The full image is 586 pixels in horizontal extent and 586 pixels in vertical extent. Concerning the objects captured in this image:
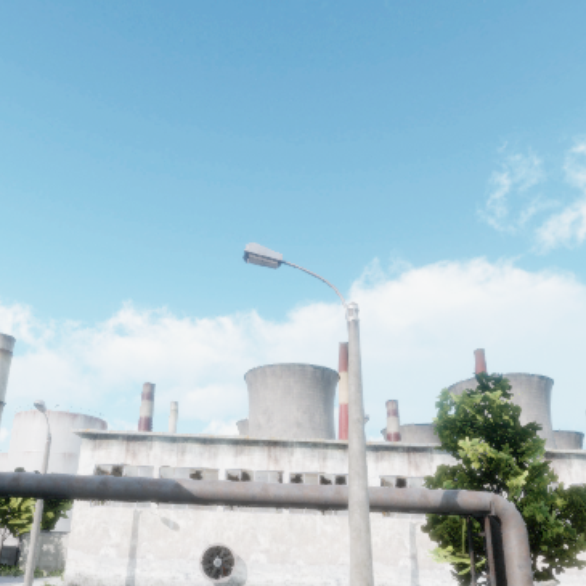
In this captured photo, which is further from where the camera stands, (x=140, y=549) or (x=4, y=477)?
(x=140, y=549)

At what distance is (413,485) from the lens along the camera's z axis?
49772 mm

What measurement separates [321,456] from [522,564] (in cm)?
2022

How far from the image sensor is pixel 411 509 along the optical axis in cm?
1282

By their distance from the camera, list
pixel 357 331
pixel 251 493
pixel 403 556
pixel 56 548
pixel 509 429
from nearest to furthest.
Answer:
pixel 357 331 < pixel 251 493 < pixel 509 429 < pixel 403 556 < pixel 56 548

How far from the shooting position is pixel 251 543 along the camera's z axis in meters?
28.9

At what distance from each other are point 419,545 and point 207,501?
23078mm

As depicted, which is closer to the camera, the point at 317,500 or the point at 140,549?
the point at 317,500

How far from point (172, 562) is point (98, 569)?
4374 mm

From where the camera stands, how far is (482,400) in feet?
52.8

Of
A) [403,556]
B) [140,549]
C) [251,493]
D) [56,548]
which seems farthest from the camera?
[56,548]

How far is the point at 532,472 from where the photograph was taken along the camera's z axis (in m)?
16.5

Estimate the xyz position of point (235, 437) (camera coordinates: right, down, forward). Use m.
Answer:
(-3.71, 9.32, 31.25)

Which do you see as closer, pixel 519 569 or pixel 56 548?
pixel 519 569

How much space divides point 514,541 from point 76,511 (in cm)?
2528

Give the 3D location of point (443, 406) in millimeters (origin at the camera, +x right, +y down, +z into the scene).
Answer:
(4933, 3948, 17338)

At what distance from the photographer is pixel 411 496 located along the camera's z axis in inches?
504

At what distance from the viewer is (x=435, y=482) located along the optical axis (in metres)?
16.0

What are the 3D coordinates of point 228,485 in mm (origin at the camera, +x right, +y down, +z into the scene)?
(-1637, 4941, 12303)

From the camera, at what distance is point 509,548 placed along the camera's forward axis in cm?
1273

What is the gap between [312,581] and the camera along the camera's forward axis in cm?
2844

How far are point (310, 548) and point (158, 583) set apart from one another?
9.35 m

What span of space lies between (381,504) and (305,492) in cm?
195
